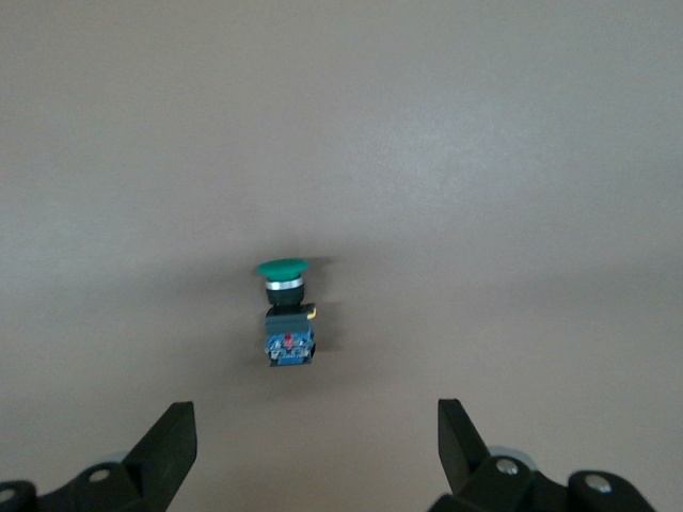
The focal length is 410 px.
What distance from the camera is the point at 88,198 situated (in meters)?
0.334

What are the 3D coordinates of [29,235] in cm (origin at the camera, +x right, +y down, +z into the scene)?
(-26.1, -1.9, 34.0)

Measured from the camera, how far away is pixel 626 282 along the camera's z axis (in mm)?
325

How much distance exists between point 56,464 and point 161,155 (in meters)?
0.291

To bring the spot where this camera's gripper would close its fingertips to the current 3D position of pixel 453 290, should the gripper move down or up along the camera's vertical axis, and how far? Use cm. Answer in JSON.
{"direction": "up", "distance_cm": 3.3}

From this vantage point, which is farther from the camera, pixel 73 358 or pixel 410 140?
pixel 73 358

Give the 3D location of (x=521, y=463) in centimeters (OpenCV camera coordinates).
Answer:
(4.6, 5.3, 10.5)

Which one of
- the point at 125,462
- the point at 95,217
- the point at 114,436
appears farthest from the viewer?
the point at 114,436

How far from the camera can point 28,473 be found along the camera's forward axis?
0.366 m

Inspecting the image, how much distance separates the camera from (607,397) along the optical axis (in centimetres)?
33.8

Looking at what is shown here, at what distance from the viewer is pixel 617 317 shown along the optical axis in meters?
0.329

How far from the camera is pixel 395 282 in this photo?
33.3 cm

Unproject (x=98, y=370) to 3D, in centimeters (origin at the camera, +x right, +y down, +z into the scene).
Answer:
(-21.1, 9.7, 35.3)

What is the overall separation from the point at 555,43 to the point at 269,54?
0.215 meters

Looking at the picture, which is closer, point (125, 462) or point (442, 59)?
point (125, 462)

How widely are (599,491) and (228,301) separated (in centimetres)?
29.2

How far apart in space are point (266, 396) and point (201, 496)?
113mm

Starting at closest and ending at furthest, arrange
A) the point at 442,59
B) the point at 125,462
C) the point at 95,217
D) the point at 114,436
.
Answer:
the point at 125,462, the point at 442,59, the point at 95,217, the point at 114,436

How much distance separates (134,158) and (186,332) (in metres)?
0.147

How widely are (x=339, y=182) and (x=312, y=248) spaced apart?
0.056 meters

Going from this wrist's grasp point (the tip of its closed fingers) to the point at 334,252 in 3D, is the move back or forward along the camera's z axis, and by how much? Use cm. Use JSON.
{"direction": "forward", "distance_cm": 16.8}

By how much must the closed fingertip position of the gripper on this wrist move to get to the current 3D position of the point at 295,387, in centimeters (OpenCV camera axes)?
(-3.0, 5.0, 18.4)

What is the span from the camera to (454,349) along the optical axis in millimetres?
338

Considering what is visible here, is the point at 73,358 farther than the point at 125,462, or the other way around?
the point at 73,358

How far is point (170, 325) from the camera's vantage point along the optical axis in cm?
34.5

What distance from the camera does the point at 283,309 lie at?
321 mm

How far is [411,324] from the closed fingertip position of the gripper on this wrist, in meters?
0.185
